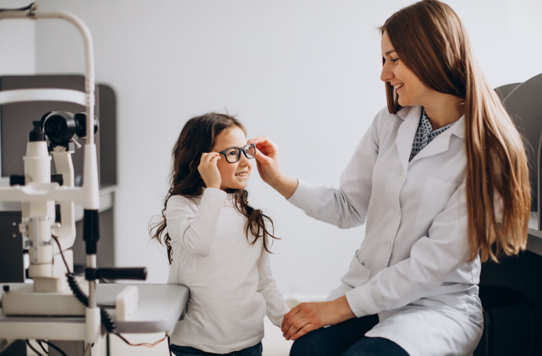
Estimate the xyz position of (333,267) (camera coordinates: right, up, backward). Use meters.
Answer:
(0.40, -0.57, -2.69)

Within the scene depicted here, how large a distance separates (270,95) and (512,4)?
1.55 meters

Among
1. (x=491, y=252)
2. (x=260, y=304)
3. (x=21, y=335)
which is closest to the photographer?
(x=21, y=335)

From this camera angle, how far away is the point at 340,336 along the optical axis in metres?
1.16

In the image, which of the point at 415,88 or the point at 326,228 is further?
the point at 326,228

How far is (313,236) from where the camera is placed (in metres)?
2.68

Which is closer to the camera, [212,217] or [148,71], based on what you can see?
[212,217]

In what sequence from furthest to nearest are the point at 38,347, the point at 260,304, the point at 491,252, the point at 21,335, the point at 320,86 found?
the point at 320,86 > the point at 38,347 > the point at 260,304 > the point at 491,252 > the point at 21,335

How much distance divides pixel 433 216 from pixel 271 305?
551 mm

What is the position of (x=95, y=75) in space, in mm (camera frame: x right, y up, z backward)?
(-1103, 646, -2664)

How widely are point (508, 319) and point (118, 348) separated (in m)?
1.77

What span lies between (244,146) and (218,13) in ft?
5.33

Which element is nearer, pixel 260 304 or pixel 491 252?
pixel 491 252

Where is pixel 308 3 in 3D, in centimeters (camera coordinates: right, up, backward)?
(23, 107, -259)

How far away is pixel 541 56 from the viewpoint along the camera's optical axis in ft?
8.34

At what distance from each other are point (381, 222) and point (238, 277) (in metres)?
0.45

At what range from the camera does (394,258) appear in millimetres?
1223

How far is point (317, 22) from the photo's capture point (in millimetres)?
2602

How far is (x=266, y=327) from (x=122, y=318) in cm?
170

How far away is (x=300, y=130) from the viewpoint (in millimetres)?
2650

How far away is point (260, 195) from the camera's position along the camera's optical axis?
8.78ft

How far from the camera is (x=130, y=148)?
2.69m

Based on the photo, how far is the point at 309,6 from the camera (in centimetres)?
259
